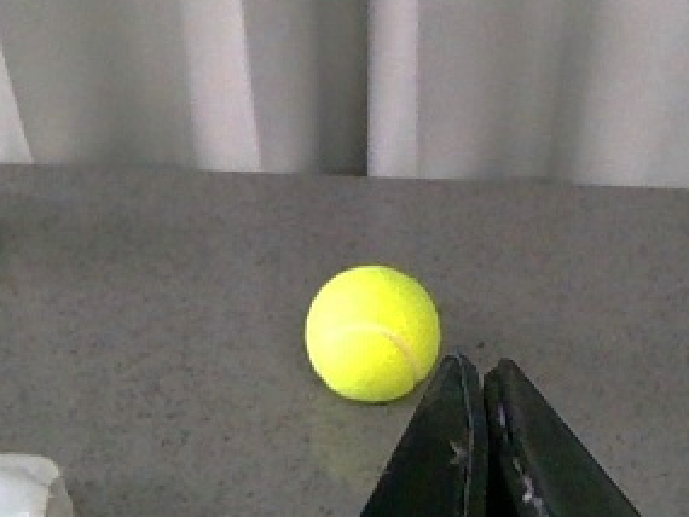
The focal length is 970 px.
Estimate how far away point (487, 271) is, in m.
0.602
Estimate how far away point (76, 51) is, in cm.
67.7
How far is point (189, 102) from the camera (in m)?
0.695
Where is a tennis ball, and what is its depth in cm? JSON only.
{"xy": [373, 327], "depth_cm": 46.2}
